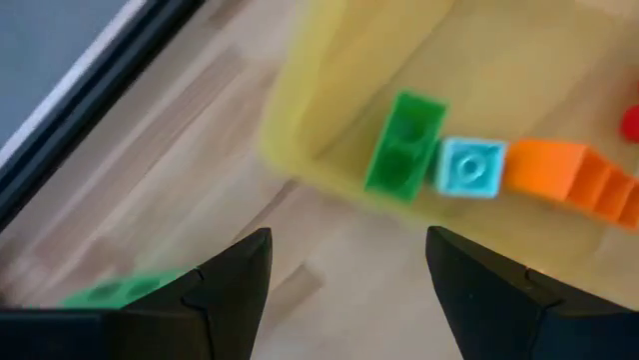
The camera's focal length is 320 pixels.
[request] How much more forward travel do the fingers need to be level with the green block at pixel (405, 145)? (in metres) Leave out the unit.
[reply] 0.100
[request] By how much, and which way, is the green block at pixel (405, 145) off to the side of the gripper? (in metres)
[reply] right 0.041
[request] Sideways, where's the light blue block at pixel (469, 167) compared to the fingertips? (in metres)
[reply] right 0.080
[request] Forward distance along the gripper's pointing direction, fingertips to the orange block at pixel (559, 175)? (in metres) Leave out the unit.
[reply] 0.075
